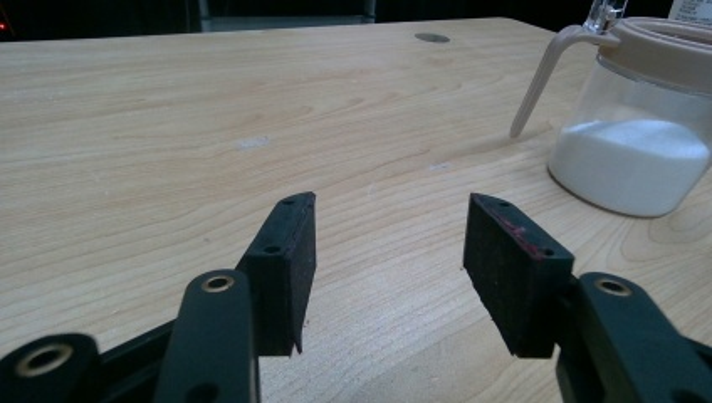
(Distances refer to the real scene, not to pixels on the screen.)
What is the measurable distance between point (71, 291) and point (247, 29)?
1.598 metres

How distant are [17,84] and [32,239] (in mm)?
201

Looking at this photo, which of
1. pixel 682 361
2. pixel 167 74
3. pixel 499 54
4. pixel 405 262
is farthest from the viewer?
pixel 499 54

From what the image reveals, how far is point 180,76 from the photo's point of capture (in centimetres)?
32.8

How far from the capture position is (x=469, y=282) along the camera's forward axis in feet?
0.548

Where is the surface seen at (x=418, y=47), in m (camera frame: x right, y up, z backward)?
(0.080, 0.197, -0.463)

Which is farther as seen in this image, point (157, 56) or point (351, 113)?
point (157, 56)

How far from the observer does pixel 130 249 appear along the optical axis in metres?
0.166

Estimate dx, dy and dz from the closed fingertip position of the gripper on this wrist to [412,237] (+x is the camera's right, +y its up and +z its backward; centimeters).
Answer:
(1.9, -1.1, -7.4)

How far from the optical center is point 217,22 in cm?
146.8

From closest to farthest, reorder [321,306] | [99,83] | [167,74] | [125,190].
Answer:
1. [321,306]
2. [125,190]
3. [99,83]
4. [167,74]

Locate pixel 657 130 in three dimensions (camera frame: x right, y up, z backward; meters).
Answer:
(0.157, 0.038, -0.188)

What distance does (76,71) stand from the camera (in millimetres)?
316

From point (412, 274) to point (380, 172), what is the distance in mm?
84

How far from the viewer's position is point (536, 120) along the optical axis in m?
0.316

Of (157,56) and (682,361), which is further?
(157,56)

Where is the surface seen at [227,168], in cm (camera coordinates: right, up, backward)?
(-7.9, 2.0, -22.2)

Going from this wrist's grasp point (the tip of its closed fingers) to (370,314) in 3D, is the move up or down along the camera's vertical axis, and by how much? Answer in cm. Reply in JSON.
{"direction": "down", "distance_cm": 3.9}

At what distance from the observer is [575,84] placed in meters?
0.400

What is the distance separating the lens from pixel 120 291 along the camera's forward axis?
0.149m

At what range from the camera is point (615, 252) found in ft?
0.627

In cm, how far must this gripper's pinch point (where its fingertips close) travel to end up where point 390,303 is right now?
5.5

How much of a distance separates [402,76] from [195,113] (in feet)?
0.672

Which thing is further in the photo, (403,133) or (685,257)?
(403,133)

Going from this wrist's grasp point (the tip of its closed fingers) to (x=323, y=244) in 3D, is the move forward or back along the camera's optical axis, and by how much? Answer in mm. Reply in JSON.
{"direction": "forward", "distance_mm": 66}

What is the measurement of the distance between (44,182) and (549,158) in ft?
1.012

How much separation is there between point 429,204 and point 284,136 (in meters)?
0.114
